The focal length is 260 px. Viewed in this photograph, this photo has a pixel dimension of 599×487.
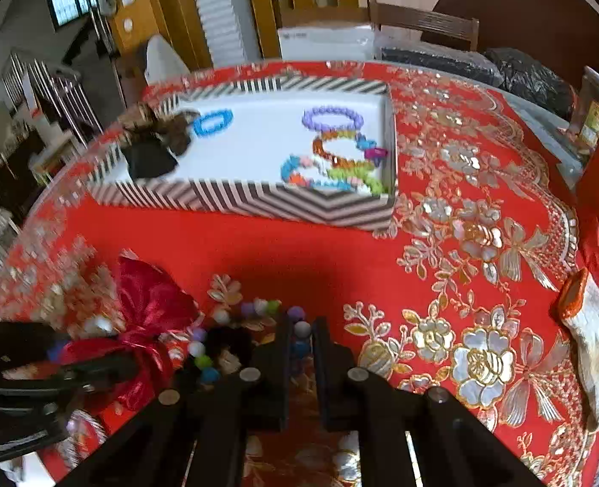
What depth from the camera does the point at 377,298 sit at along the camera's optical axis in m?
0.153

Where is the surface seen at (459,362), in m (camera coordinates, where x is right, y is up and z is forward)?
(0.094, -0.068, 0.120)

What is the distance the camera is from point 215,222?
0.206m

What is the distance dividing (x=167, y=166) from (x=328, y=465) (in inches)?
11.72

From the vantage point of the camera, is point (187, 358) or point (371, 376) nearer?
point (371, 376)

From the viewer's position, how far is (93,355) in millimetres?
109

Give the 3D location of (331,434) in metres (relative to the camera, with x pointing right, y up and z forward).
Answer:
(0.017, -0.099, 0.108)

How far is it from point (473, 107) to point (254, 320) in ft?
1.438

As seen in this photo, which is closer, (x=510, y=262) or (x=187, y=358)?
(x=187, y=358)

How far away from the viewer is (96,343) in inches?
4.69

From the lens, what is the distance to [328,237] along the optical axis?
18.5cm

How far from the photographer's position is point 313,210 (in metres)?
0.178

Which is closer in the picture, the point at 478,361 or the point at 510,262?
the point at 478,361

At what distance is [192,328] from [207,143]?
0.735 feet

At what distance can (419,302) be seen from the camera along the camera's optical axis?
0.483ft

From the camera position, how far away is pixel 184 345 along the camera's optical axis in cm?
14.6

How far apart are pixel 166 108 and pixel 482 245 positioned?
0.445 meters
